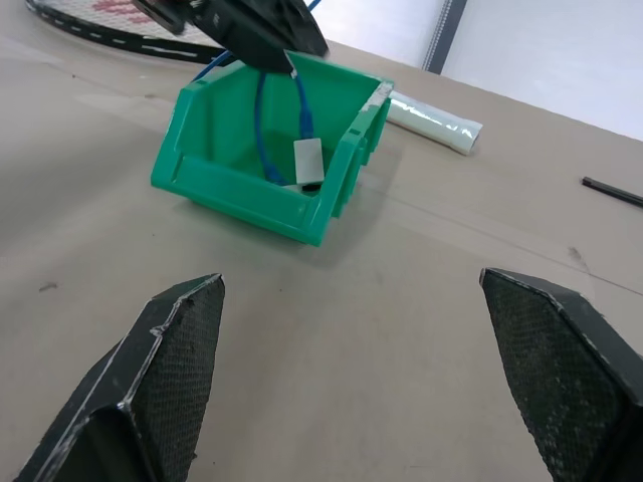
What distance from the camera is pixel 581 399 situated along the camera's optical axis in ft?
0.213

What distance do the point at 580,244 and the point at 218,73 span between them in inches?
12.47

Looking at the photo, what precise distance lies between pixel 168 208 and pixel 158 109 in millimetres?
152

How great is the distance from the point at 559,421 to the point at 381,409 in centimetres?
12.7

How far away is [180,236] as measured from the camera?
0.257m

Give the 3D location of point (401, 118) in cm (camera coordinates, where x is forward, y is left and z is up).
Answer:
(45.5, -9.8, 14.0)

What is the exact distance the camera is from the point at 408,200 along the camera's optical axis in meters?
0.340

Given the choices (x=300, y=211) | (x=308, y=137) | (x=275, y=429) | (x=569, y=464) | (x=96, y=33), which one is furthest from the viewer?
(x=96, y=33)

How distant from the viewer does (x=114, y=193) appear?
0.277 m

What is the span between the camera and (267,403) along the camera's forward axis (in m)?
0.180

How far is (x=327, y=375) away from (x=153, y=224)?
152mm

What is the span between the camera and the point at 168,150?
0.781ft

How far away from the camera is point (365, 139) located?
0.244 m

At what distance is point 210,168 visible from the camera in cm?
24.4

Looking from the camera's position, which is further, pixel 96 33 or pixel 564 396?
pixel 96 33

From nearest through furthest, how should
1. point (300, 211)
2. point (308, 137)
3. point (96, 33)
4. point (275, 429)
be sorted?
1. point (275, 429)
2. point (300, 211)
3. point (308, 137)
4. point (96, 33)

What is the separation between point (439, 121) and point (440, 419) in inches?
13.53

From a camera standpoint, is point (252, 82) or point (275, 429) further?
point (252, 82)

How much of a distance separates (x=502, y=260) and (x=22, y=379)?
302mm

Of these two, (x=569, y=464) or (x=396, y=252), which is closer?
(x=569, y=464)

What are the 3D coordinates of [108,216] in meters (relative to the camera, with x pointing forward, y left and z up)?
(0.260, 0.137, 0.016)

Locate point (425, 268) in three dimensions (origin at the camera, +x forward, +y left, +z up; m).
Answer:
(0.274, -0.076, -0.019)

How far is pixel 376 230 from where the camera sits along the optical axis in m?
0.298
